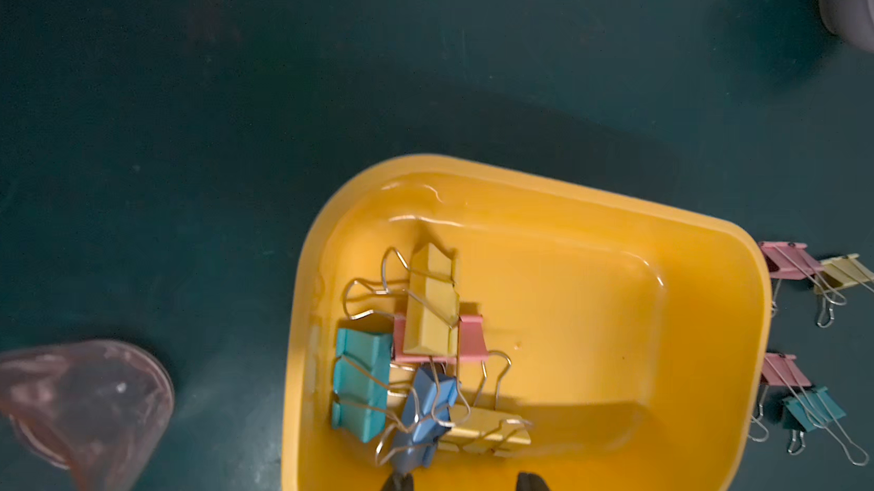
### If the image were flipped horizontally, which would be further left, the blue clip seen at (364,347) or the pink binder clip seen at (791,262)?
Options: the pink binder clip | the blue clip
the pink binder clip

### Starting from the middle of the photo, should the arm slide left or right to touch the pink binder clip seen at (791,262)?
Options: right | left
right

### Sorting items by how far they are from the camera, farthest first, does the pink binder clip seen at (791,262) come after the blue clip seen at (364,347)?
Options: yes | no
no

